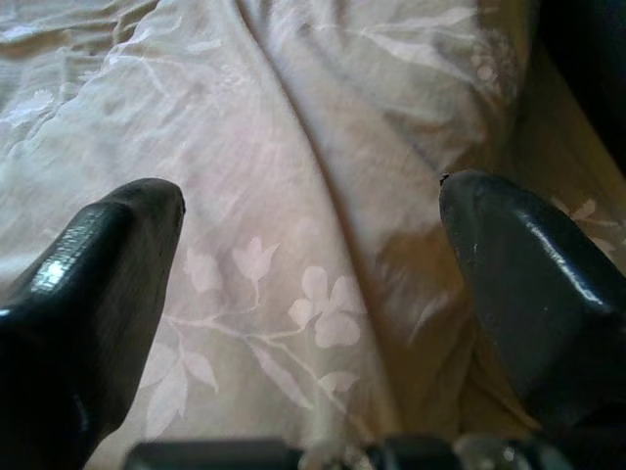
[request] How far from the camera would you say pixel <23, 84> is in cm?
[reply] 42.7 centimetres
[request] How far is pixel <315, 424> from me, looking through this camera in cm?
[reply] 17.5 centimetres
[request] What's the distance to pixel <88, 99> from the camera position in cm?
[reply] 34.8 centimetres
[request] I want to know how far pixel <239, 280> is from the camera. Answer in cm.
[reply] 21.2 centimetres
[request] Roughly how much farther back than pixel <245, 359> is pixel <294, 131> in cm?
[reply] 6.1 centimetres
